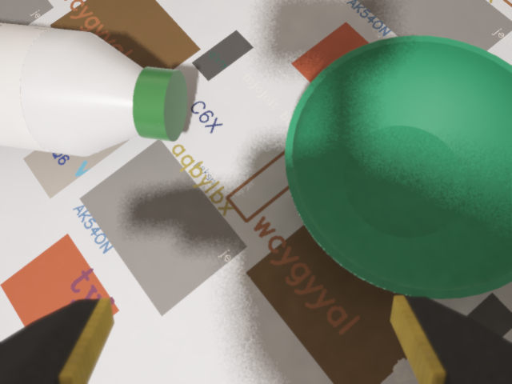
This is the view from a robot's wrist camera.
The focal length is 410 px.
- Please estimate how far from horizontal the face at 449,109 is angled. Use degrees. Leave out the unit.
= 38
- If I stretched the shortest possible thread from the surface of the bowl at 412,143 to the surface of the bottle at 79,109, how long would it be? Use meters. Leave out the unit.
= 0.049
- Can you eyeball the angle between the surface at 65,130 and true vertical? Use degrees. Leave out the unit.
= 26
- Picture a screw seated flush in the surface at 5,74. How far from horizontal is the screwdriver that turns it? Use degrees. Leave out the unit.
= 75
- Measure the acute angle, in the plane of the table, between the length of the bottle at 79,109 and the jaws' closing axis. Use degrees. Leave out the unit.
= 10
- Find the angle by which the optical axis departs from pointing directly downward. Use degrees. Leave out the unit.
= 17
